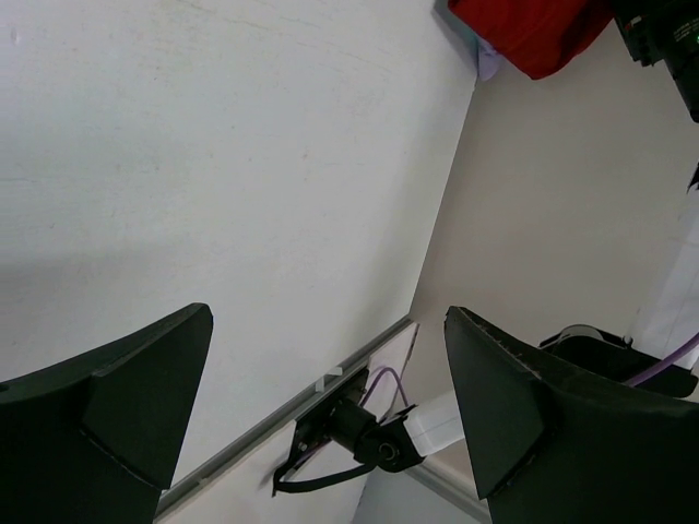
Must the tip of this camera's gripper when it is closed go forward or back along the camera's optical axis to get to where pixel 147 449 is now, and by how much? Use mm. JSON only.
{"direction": "back", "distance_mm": 46}

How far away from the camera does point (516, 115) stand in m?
0.68

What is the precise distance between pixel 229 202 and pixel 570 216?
1.834ft

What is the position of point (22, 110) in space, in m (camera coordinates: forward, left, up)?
(0.183, 0.138, 0.067)

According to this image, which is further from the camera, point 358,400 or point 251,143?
point 358,400

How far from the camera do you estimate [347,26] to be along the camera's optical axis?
0.34 meters

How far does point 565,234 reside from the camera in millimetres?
666

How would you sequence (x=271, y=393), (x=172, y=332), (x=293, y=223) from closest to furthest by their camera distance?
(x=172, y=332) → (x=293, y=223) → (x=271, y=393)

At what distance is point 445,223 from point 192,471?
559mm

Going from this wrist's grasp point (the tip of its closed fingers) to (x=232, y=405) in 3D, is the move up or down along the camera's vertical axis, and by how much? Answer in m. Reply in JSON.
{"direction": "down", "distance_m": 0.119}

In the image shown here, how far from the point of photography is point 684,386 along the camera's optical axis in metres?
0.40

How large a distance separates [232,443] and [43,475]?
1.363ft

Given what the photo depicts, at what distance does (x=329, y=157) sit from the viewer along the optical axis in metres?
0.39

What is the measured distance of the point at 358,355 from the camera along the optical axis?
0.67 m

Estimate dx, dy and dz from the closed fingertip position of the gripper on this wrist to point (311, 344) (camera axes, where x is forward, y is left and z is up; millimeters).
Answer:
(363, 30, -77)

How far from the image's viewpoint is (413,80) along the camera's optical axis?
0.47 meters

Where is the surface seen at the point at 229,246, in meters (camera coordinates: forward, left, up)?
(0.325, 0.084, 0.015)

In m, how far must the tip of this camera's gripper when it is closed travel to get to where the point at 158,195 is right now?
0.16

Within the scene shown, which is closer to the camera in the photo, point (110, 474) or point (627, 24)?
point (110, 474)

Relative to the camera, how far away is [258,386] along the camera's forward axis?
44.4 cm

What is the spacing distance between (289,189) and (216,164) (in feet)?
0.28

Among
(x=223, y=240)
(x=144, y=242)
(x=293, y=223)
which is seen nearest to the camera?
(x=144, y=242)

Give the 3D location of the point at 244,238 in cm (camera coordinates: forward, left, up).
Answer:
(33.5, 7.6, 2.2)

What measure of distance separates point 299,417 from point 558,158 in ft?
1.77

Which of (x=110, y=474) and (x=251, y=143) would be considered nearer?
(x=110, y=474)

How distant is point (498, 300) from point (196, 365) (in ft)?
2.24

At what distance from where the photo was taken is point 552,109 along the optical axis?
0.65 m
